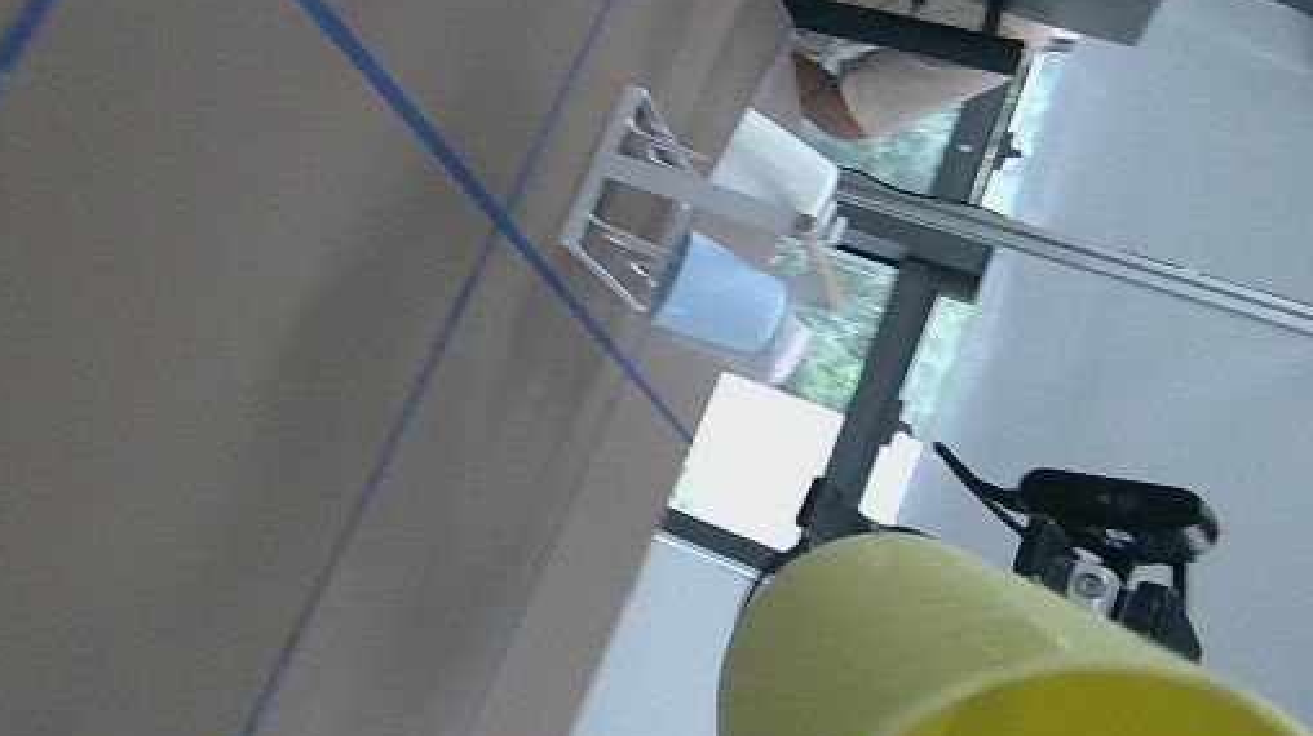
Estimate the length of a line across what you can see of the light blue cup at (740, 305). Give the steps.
Real span ≈ 8.9 cm
Edge pixels: (669, 275), (781, 323)
Apparent span = √((781 − 669)² + (323 − 275)²) = 122 px
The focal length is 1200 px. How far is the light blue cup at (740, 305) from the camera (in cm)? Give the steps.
Depth = focal length × real span / apparent span = 1200 × 8.9 / 122 = 87.5 cm
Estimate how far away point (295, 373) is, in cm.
53.8
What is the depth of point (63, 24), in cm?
38.7
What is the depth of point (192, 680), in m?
0.532
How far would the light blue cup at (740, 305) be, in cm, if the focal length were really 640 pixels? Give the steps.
Depth = focal length × real span / apparent span = 640 × 8.9 / 122 = 46.7 cm
